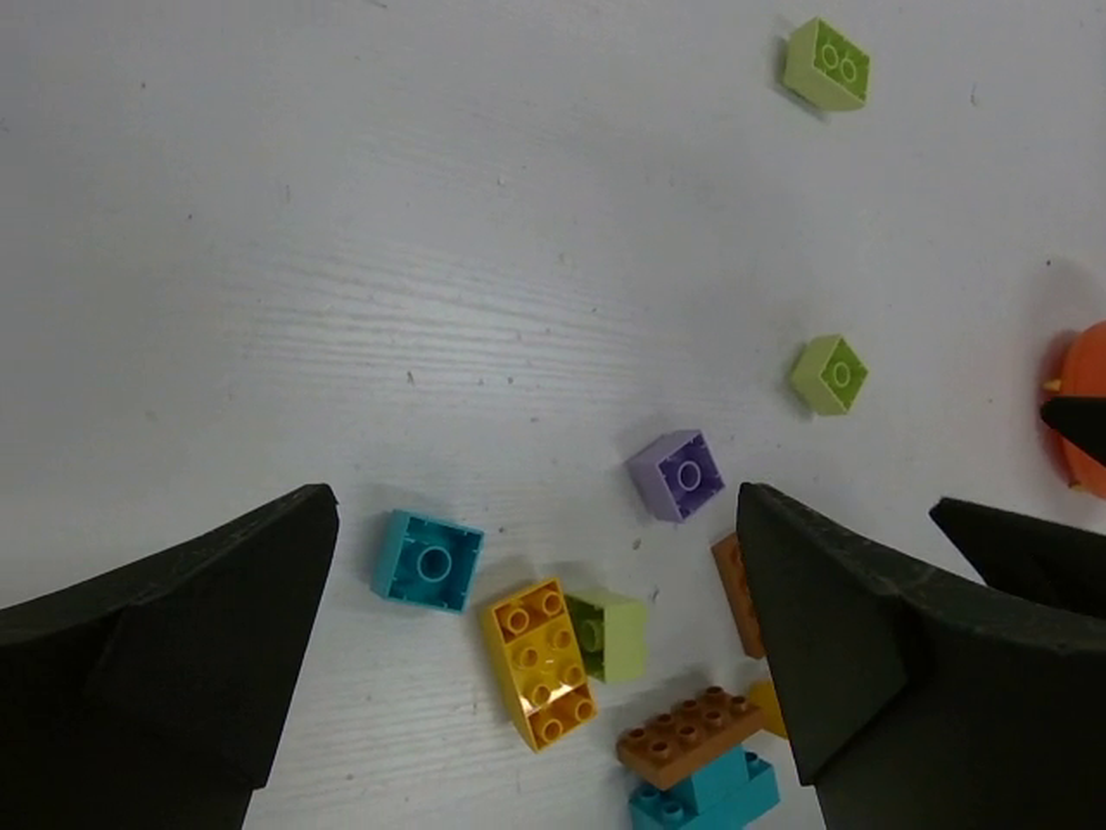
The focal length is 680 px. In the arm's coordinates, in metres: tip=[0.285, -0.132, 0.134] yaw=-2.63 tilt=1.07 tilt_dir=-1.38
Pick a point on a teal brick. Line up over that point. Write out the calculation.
Teal brick: pixel (427, 561)
Going straight down, the gripper lands at: (379, 495)
Error right in the image ≈ 0.015 m
Error up in the image ≈ -0.024 m
Image right, in the arm's axes = (cos(yaw), sin(yaw)) = (cos(-2.63), sin(-2.63)) = (-0.872, -0.490)
Image up, in the arm's axes = (-sin(yaw), cos(yaw)) = (0.490, -0.872)
Move = error right * image right + error up * image up = 0.015 * (-0.872, -0.490) + (-0.024) * (0.490, -0.872) = (-0.025, 0.014) m
Target = tip + move = (0.285, -0.132) + (-0.025, 0.014) = (0.260, -0.118) m
Distance to move = sqrt((-0.025)^2 + 0.014^2) = 0.029 m
Lined up before moving (within 0.02 m)? 0.029 >= 0.02, so no
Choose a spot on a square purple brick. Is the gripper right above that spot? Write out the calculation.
Square purple brick: pixel (674, 474)
Going straight down, the gripper lands at: (379, 495)
Error right in the image ≈ 0.128 m
Error up in the image ≈ 0.009 m
Image right, in the arm's axes = (cos(yaw), sin(yaw)) = (cos(-2.63), sin(-2.63)) = (-0.872, -0.490)
Image up, in the arm's axes = (-sin(yaw), cos(yaw)) = (0.490, -0.872)
Move = error right * image right + error up * image up = 0.128 * (-0.872, -0.490) + 0.009 * (0.490, -0.872) = (-0.107, -0.071) m
Target = tip + move = (0.285, -0.132) + (-0.107, -0.071) = (0.178, -0.203) m
Distance to move = sqrt((-0.107)^2 + (-0.071)^2) = 0.128 m
Lined up (within 0.02 m)? 0.128 >= 0.02, so no
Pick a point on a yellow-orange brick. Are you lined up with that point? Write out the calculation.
Yellow-orange brick: pixel (541, 663)
Going straight down, the gripper lands at: (379, 495)
Error right in the image ≈ 0.062 m
Error up in the image ≈ -0.067 m
Image right, in the arm's axes = (cos(yaw), sin(yaw)) = (cos(-2.63), sin(-2.63)) = (-0.872, -0.490)
Image up, in the arm's axes = (-sin(yaw), cos(yaw)) = (0.490, -0.872)
Move = error right * image right + error up * image up = 0.062 * (-0.872, -0.490) + (-0.067) * (0.490, -0.872) = (-0.087, 0.028) m
Target = tip + move = (0.285, -0.132) + (-0.087, 0.028) = (0.198, -0.104) m
Distance to move = sqrt((-0.087)^2 + 0.028^2) = 0.091 m
Lined up (within 0.02 m)? 0.091 >= 0.02, so no
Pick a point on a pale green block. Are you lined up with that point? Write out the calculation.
Pale green block: pixel (605, 633)
Going straight down, the gripper lands at: (379, 495)
Error right in the image ≈ 0.086 m
Error up in the image ≈ -0.056 m
Image right, in the arm's axes = (cos(yaw), sin(yaw)) = (cos(-2.63), sin(-2.63)) = (-0.872, -0.490)
Image up, in the arm's axes = (-sin(yaw), cos(yaw)) = (0.490, -0.872)
Move = error right * image right + error up * image up = 0.086 * (-0.872, -0.490) + (-0.056) * (0.490, -0.872) = (-0.102, 0.007) m
Target = tip + move = (0.285, -0.132) + (-0.102, 0.007) = (0.183, -0.125) m
Distance to move = sqrt((-0.102)^2 + 0.007^2) = 0.102 m
Lined up (within 0.02 m)? 0.102 >= 0.02, so no
